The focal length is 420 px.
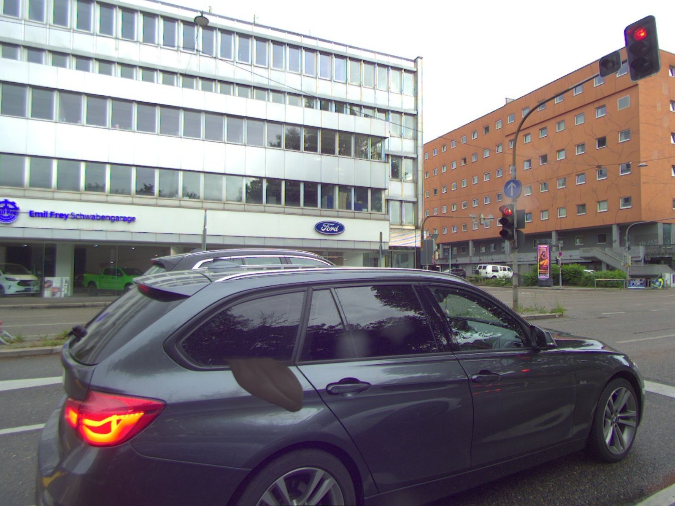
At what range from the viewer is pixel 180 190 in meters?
27.0

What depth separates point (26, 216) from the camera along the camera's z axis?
20.3 metres

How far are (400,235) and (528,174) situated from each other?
4064cm

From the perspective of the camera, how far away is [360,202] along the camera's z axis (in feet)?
94.5

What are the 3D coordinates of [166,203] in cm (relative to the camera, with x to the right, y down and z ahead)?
(-972, -266, 2312)

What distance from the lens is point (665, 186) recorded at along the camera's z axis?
175 ft

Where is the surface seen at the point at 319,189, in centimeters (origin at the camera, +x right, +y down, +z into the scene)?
(-129, -437, 2987)

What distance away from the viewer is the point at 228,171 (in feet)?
81.5

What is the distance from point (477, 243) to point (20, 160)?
234 ft

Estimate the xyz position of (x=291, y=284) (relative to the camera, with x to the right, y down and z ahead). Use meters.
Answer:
(-0.24, 0.16, 2.18)

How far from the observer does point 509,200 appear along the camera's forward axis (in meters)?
67.9

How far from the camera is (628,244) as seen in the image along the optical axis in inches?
2018

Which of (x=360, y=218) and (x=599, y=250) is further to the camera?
(x=599, y=250)

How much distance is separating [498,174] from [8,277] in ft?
220

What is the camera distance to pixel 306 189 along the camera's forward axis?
105 feet

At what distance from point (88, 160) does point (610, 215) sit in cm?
5697

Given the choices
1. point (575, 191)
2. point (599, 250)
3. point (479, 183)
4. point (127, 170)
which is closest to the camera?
point (127, 170)

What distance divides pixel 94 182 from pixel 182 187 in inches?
232

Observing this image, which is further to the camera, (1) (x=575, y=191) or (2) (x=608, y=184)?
(1) (x=575, y=191)

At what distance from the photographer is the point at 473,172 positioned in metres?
75.3

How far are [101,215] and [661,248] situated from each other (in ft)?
199

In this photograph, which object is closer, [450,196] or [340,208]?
[340,208]

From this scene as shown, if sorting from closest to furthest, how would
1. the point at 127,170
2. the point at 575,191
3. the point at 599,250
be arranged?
the point at 127,170 → the point at 599,250 → the point at 575,191
